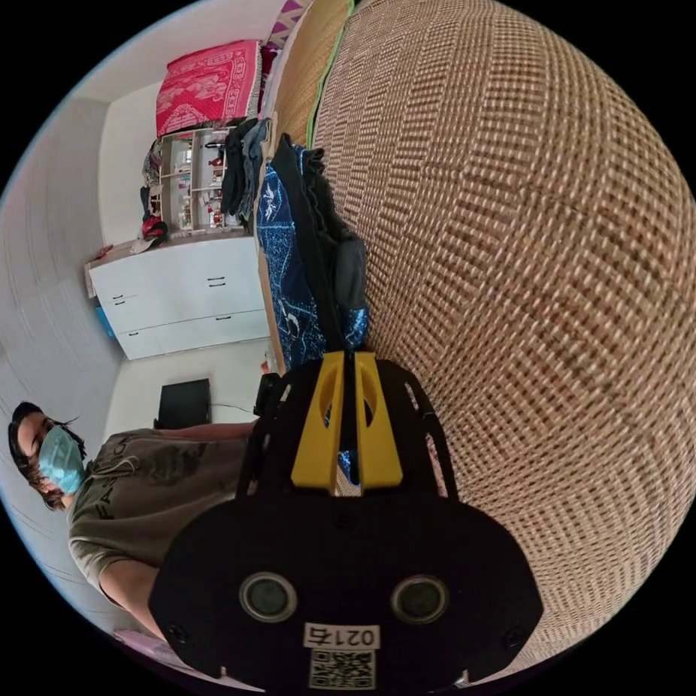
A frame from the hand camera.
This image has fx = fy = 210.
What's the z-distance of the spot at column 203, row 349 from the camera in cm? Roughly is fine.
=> The spot at column 203, row 349 sits about 230cm away.
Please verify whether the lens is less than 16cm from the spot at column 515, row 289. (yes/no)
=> yes
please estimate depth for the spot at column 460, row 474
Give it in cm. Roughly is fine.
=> The depth is 10cm.
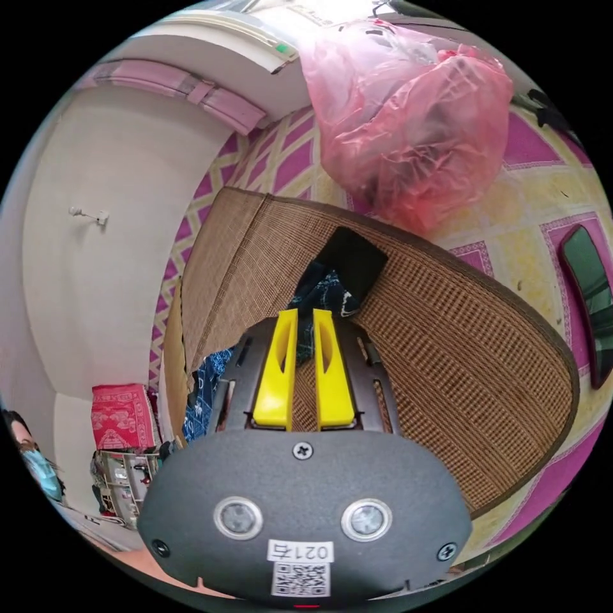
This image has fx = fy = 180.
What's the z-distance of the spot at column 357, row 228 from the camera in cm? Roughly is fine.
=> The spot at column 357, row 228 sits about 28cm away.
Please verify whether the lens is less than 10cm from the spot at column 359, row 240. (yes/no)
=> no
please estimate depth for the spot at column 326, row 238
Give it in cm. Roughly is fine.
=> The depth is 32cm.
